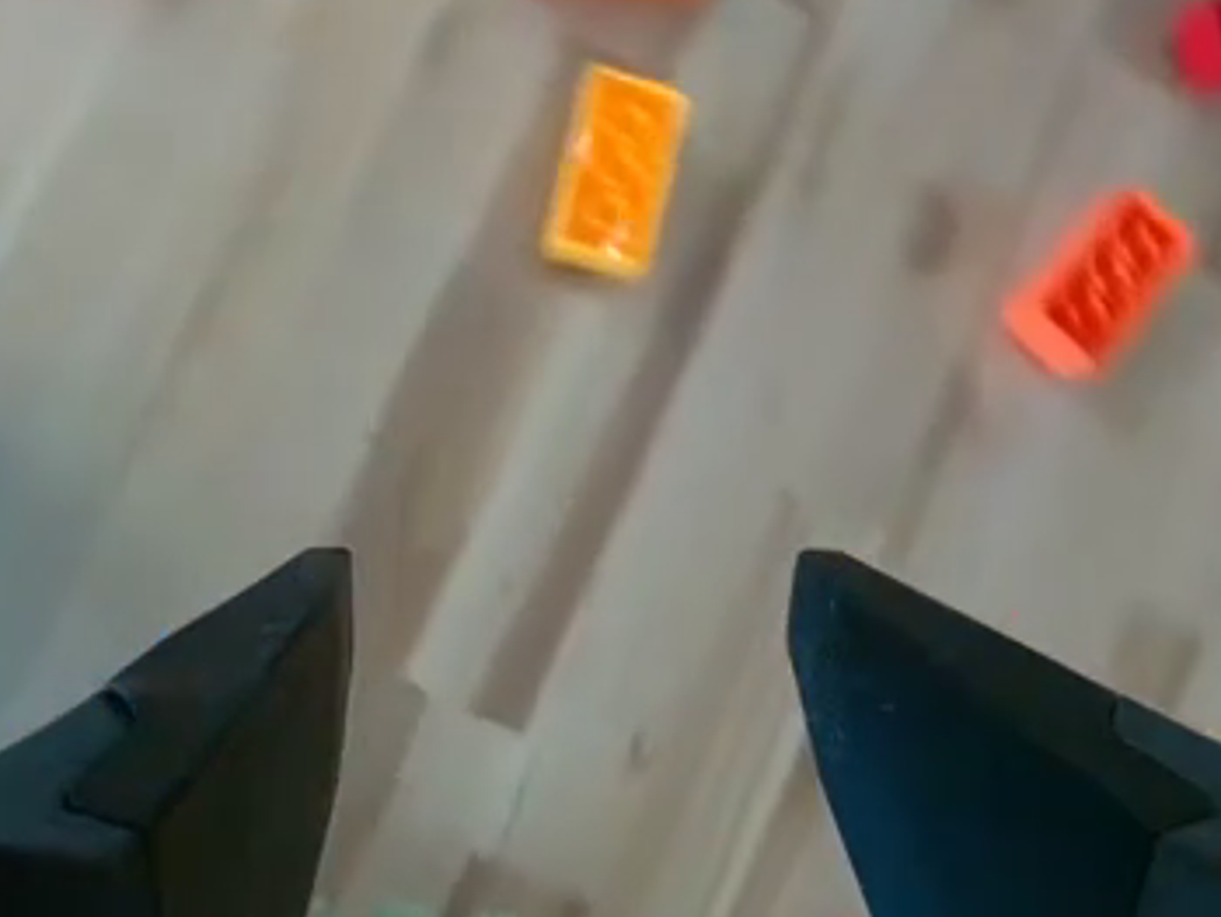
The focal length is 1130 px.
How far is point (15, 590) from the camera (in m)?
0.35
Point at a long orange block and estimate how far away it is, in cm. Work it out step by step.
Position in the image: (1076, 315)
Endpoints: (1035, 358), (1171, 214)
Size in the image = sqrt((1171 - 1035)**2 + (358 - 214)**2) = 198 px
Actual size ~ 7.1 cm
Distance = focal length * actual size / size in the image = 1130 * 7.1 / 198 = 40.5 cm
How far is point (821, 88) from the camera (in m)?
0.41
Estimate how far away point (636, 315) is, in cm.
39.4
